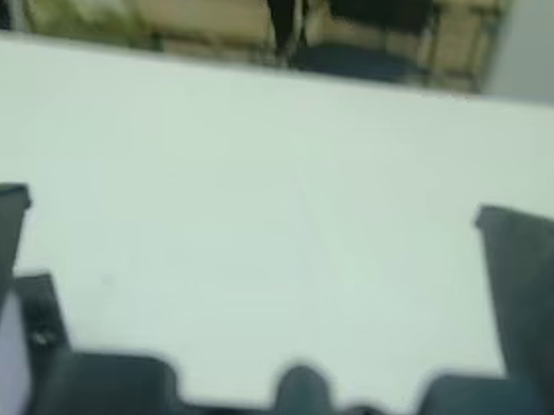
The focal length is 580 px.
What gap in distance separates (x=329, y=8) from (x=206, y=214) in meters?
2.159

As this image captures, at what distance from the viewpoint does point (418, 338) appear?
0.933 feet

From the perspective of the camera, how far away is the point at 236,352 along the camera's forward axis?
0.843 feet

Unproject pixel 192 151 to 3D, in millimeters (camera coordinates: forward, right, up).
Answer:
(458, -66, 44)

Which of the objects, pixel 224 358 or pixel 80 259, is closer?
pixel 224 358

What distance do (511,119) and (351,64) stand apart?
1.683m

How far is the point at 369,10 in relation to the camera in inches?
91.52

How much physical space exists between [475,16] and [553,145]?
2247 mm

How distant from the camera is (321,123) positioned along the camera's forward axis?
56.3cm

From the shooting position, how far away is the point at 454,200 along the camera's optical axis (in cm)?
44.1

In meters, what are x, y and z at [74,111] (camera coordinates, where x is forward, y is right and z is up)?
(0.504, -0.174, 0.082)

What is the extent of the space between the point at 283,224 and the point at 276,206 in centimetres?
2.4

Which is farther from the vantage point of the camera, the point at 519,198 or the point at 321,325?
the point at 519,198

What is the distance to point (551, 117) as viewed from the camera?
0.680 m

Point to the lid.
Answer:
[8, 372]

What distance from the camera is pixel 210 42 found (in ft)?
8.487

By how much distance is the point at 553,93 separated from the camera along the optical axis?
2.533 m
